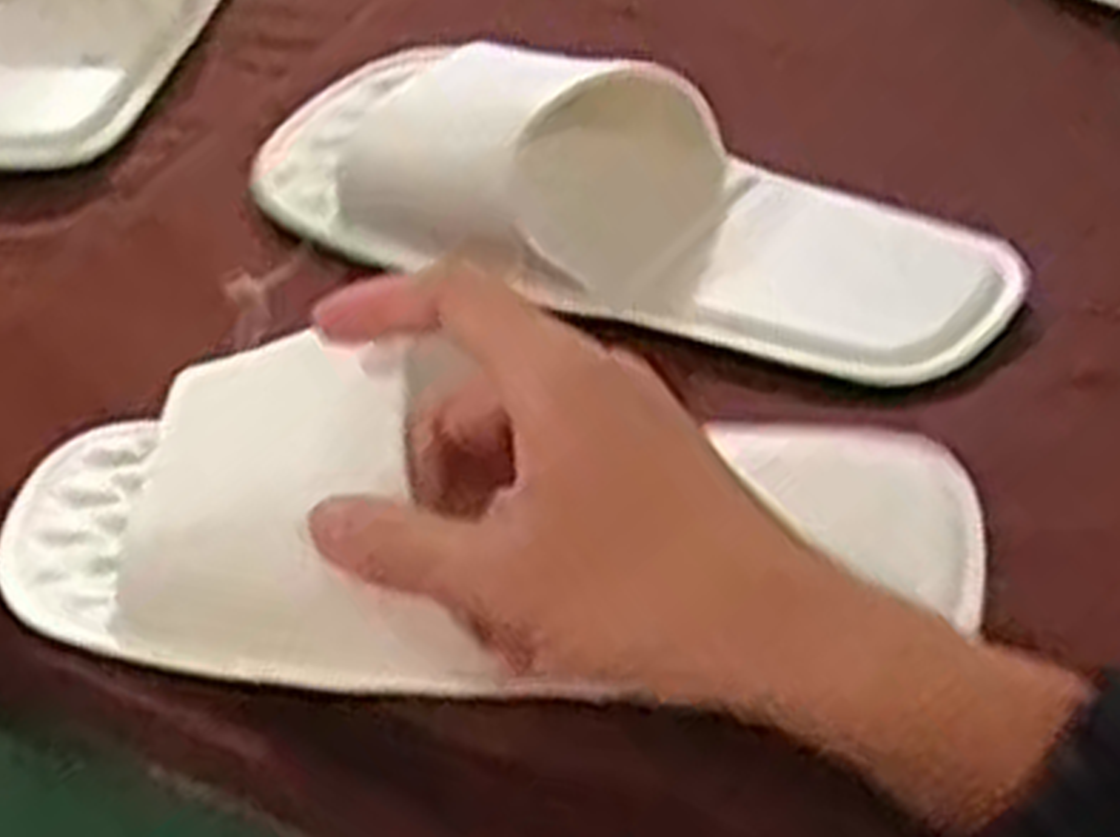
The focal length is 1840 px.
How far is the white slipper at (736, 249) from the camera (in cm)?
62.4
